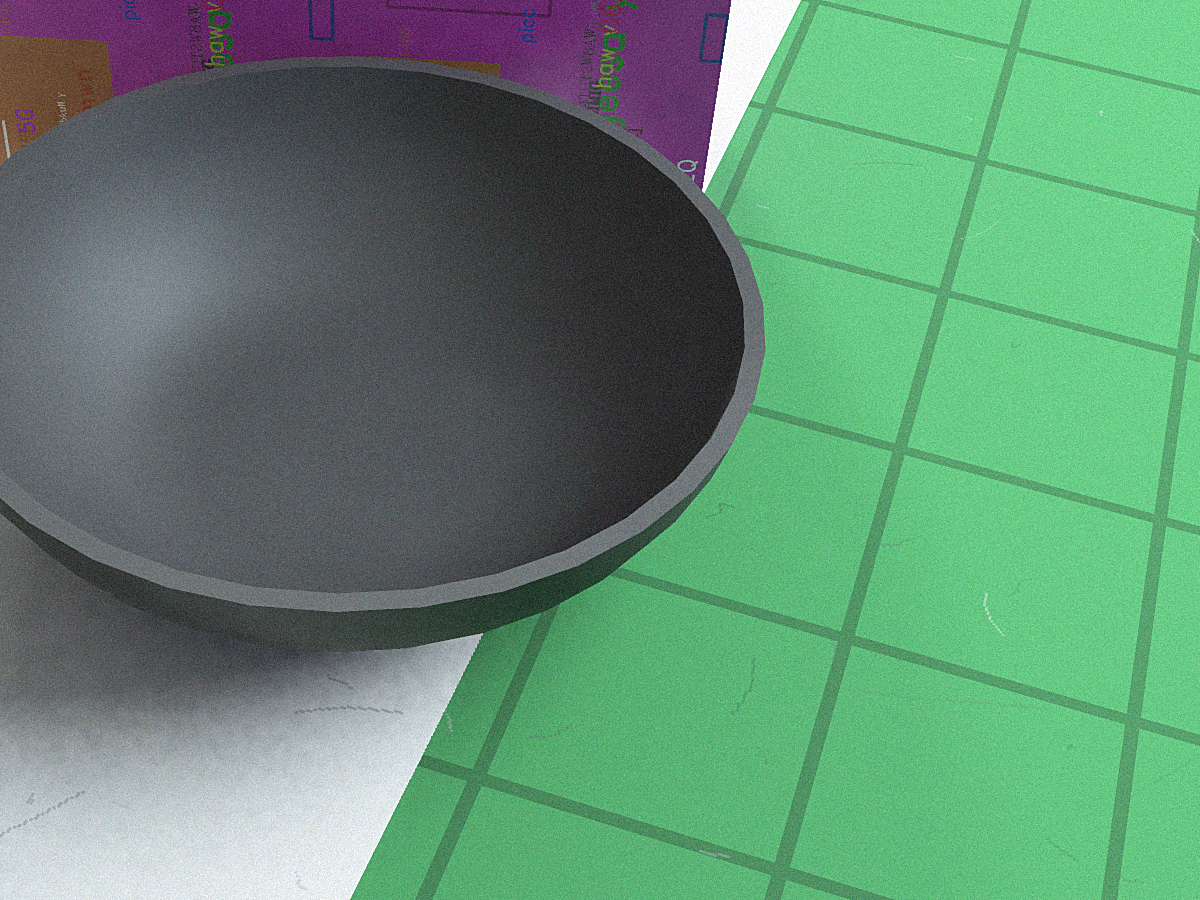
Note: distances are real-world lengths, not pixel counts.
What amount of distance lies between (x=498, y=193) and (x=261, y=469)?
65mm

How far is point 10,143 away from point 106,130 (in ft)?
0.140

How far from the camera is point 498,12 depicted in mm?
325

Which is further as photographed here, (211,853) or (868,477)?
(868,477)

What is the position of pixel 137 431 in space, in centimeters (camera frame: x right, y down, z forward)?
(-7.2, -0.3, 30.0)

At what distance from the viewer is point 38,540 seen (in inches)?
9.76

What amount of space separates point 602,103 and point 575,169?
24 millimetres

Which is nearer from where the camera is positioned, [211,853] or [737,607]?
[211,853]

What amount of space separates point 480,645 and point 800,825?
5.3 centimetres

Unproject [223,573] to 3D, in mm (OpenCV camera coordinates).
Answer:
(-55, 18, 282)

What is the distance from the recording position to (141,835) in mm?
254

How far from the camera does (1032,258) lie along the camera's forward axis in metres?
0.359

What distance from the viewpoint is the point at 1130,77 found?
40.5 centimetres

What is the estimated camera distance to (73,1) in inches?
12.63

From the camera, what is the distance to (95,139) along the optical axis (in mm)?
306

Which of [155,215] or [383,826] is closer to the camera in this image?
[383,826]

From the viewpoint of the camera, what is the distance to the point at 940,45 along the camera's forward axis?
40.8cm
